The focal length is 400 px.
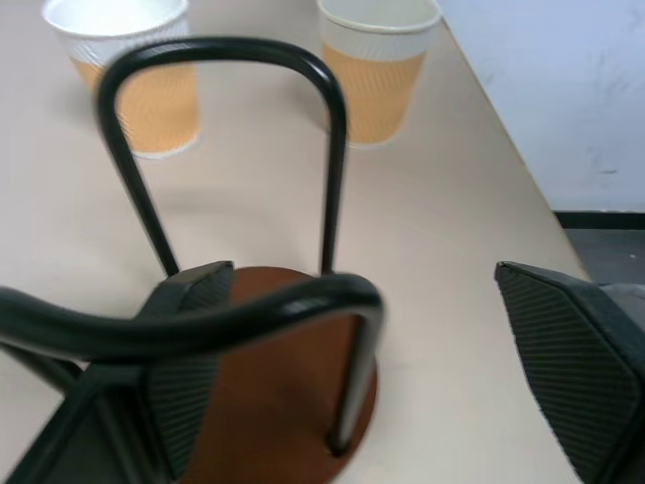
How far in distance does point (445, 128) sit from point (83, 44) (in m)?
0.242

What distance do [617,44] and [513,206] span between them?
2.278 feet

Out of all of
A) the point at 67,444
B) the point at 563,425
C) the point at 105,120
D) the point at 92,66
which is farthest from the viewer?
the point at 92,66

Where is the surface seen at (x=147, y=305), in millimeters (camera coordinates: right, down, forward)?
(-32, 11, 73)

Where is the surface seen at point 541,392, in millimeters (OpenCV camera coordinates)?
(45, 31, 80)

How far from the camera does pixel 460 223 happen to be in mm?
247

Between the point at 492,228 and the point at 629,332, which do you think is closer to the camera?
the point at 629,332

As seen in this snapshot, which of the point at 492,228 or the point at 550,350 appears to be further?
the point at 492,228

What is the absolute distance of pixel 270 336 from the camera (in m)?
0.057

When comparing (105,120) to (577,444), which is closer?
(577,444)

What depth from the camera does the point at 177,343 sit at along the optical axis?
5.4 centimetres

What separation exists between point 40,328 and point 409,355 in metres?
0.165

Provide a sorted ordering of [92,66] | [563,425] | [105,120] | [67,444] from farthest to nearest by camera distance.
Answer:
1. [92,66]
2. [105,120]
3. [563,425]
4. [67,444]

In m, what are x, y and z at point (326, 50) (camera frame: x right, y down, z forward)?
(0.003, -0.120, 0.247)

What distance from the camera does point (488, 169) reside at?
0.278m

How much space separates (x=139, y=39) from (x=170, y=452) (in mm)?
215

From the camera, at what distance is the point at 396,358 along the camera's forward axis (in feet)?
0.620

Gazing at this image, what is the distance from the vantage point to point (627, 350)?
0.060 meters

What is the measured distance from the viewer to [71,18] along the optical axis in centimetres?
21.9

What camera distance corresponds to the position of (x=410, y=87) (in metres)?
0.262

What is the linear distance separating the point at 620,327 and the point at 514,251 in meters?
0.182

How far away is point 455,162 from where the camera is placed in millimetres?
281

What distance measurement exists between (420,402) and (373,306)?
13.1 centimetres
